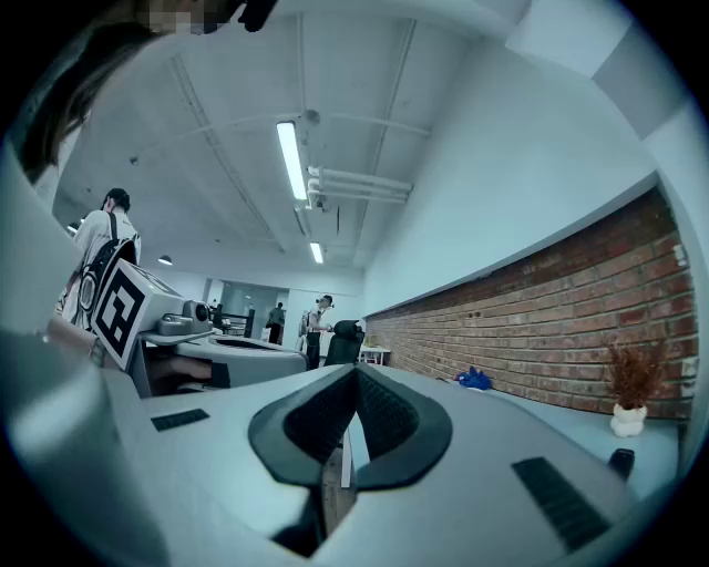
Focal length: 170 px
Prompt: Distance of pixel column 503, row 235 relative to pixel column 415, row 281?
A) 1.03 metres
B) 2.23 metres
C) 1.52 metres
D) 0.70 metres
Response: A

Prompt: Pixel column 458, row 340 vs pixel column 281, row 312, which is nearer the lens?
A) pixel column 458, row 340
B) pixel column 281, row 312
Response: A

Prompt: please estimate depth for pixel column 415, row 281
A) 2.80 metres
B) 1.64 metres
Response: B

Prompt: Would you say pixel column 386, row 272 lies more than 4 metres from where the camera is?
A) Yes
B) No
Response: B

